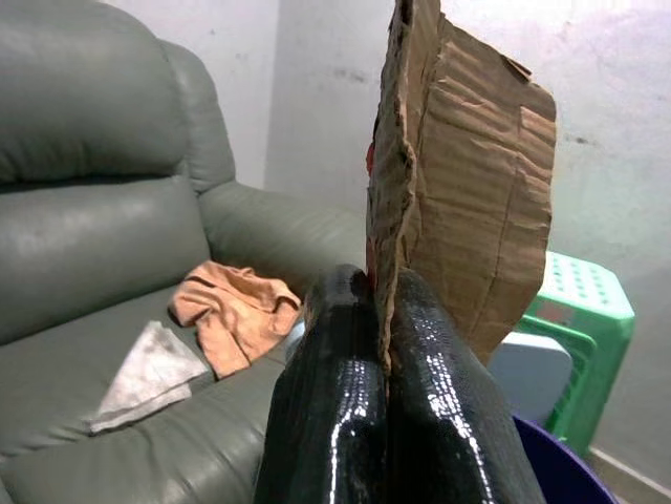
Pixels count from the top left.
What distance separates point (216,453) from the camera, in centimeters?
56.4 cm.
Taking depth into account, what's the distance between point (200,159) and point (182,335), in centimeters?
47.4 cm.
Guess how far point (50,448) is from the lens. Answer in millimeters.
536 mm.
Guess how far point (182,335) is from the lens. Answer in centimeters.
78.7 cm.
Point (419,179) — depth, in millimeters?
129 mm.
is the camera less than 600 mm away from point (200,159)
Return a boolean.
False
